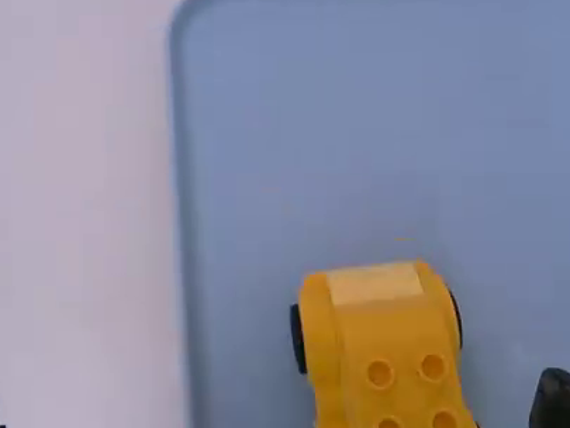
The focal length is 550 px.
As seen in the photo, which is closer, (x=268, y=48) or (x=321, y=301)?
(x=321, y=301)

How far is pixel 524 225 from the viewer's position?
0.809ft

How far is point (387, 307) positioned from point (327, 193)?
8.0 centimetres

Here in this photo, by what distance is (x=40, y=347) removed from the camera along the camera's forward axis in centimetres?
23.3

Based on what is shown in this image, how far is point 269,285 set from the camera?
240 millimetres

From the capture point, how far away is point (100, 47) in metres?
0.277

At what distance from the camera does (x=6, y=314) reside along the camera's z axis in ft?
0.778

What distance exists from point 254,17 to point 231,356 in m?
0.167

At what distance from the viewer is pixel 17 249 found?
0.246m

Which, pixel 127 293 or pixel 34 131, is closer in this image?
pixel 127 293

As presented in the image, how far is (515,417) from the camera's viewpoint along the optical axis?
0.733 feet

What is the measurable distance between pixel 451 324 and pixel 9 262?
0.190 meters

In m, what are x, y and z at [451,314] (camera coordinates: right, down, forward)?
(0.054, 0.033, 0.184)

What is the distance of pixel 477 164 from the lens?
0.838 ft

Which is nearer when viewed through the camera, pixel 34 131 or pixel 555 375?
pixel 555 375

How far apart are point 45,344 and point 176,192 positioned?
87 millimetres

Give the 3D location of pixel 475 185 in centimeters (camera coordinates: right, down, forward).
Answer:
(8.5, -1.3, 25.2)

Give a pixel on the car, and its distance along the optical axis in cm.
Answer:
(394,372), 17.1 cm
